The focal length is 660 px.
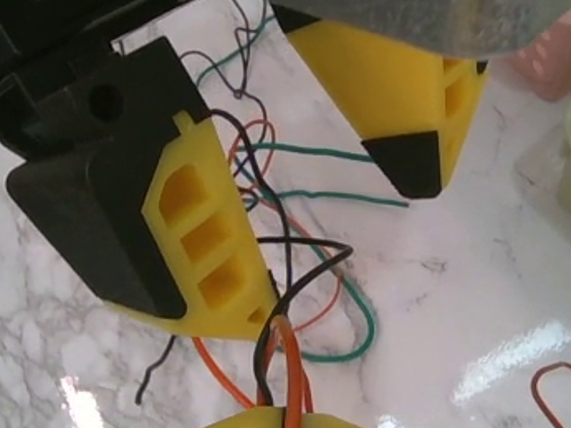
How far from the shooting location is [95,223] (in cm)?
11.9

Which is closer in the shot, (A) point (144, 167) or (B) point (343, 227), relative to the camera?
(A) point (144, 167)

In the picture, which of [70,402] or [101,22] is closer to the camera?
[101,22]

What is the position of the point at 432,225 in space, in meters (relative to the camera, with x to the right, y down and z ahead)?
(0.079, 0.006, 0.352)

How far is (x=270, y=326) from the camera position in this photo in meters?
0.15

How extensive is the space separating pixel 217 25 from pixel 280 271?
18.3 cm

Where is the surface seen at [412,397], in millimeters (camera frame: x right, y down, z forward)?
(62, 89, 319)

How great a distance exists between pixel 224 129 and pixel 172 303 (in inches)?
11.22

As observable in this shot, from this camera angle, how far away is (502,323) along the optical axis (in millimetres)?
325

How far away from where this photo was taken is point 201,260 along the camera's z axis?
0.423ft

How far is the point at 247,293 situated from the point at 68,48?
0.201 ft

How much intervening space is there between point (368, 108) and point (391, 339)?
7.03 inches

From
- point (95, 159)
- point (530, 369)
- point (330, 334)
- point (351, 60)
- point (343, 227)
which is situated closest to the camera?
point (95, 159)

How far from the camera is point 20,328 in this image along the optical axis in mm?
373

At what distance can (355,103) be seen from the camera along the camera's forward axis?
18.5 cm

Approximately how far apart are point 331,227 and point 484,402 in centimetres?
11.9

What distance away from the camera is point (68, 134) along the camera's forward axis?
0.12 meters

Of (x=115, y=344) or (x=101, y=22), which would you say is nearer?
(x=101, y=22)

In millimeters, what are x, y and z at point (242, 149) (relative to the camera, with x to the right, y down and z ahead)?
(-26, -39, 391)

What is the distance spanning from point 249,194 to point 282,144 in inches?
1.46

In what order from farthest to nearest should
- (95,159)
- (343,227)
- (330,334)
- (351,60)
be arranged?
1. (343,227)
2. (330,334)
3. (351,60)
4. (95,159)

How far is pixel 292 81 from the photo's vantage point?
407 millimetres

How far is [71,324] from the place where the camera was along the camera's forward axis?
36.8 cm
